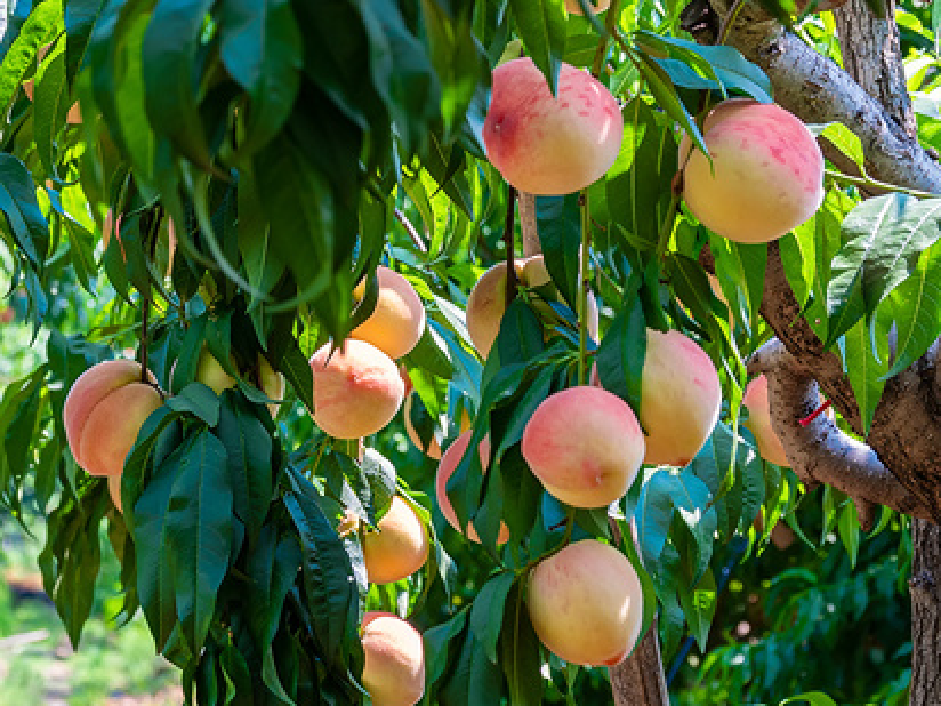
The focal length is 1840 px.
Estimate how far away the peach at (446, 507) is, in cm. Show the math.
Endpoints: (455, 437), (479, 540)
Physical size ~ 6.7 cm
Size in pixels = sqrt((479 - 455)**2 + (540 - 437)**2) = 106 px
Distance from the camera = focal length * physical size / size in pixels = 1840 * 6.7 / 106 = 116.3 cm
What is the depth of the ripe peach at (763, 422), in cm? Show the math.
Endpoints: (755, 375), (780, 466)
Physical size ~ 8.6 cm
Size in pixels = sqrt((780 - 755)**2 + (466 - 375)**2) = 94 px
Distance from the camera = focal length * physical size / size in pixels = 1840 * 8.6 / 94 = 168.3 cm
